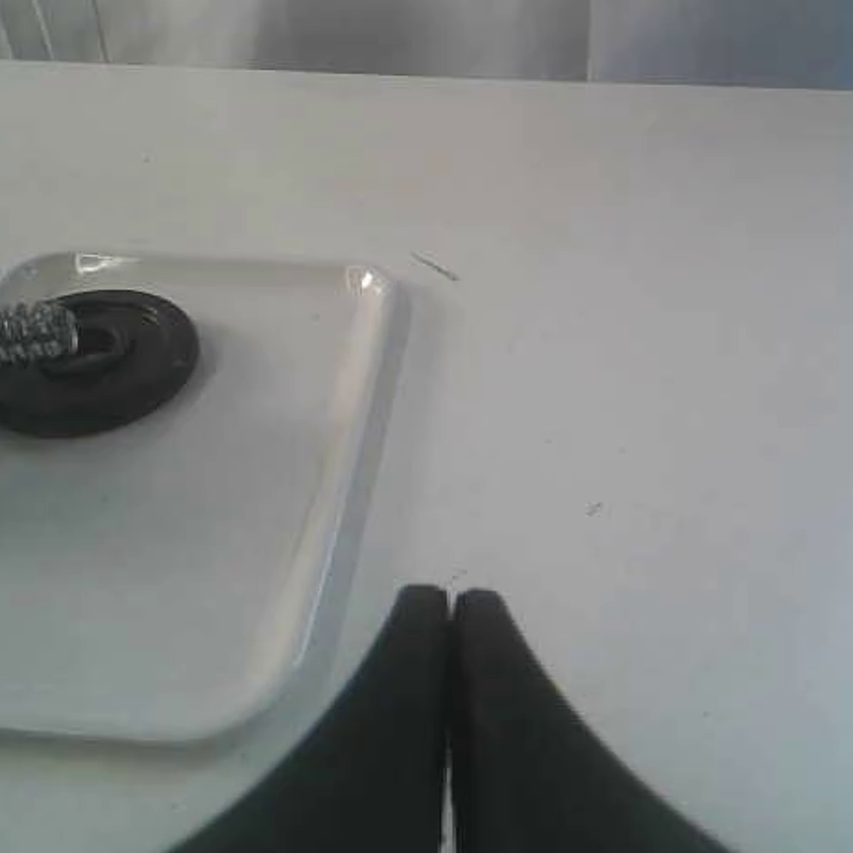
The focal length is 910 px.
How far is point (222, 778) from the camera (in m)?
0.24
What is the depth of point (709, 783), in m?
0.24
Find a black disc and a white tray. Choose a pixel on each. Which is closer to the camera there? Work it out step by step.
Black disc: pixel (133, 360), depth ≈ 37.1 cm
White tray: pixel (122, 582), depth ≈ 29.8 cm
Comparison: 29.8 < 37.1
Closer to the camera: white tray
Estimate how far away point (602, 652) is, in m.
0.27
